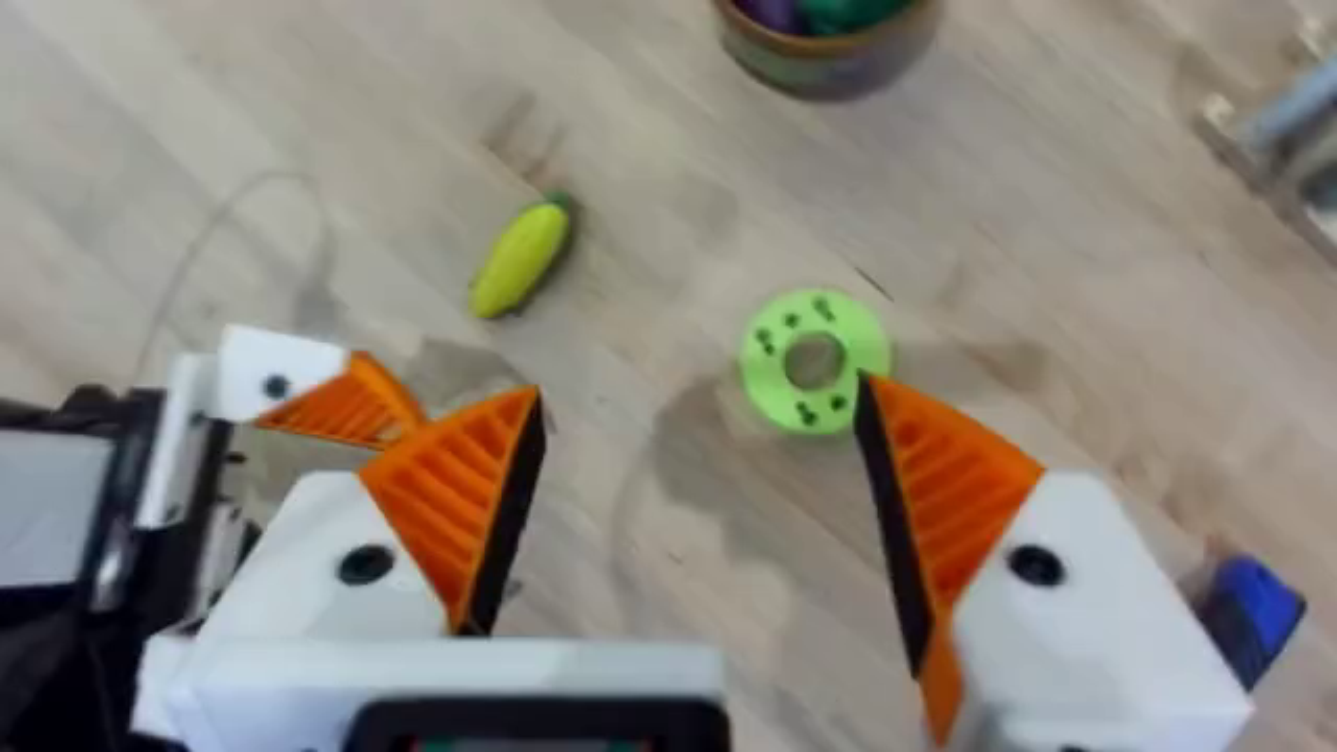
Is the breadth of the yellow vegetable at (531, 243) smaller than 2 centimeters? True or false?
False
